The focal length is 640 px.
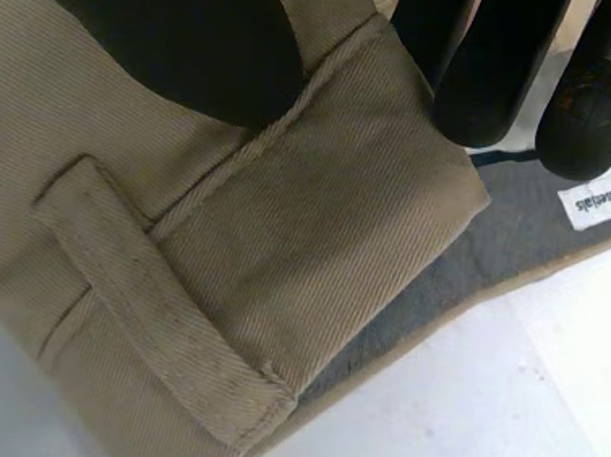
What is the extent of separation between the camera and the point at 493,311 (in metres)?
0.205

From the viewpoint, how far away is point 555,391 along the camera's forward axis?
0.205 metres

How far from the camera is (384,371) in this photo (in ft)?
0.587

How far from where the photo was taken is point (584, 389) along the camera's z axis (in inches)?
8.32

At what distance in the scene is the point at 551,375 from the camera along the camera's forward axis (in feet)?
0.679

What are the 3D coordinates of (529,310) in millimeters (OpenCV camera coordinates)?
(76, 28, 213)

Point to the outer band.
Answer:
(277, 248)

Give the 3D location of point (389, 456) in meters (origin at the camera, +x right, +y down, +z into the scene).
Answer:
(0.022, 0.059, 0.170)

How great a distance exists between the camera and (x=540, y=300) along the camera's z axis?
217mm

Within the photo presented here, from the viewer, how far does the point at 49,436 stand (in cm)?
14.7

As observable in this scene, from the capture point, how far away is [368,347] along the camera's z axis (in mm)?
176
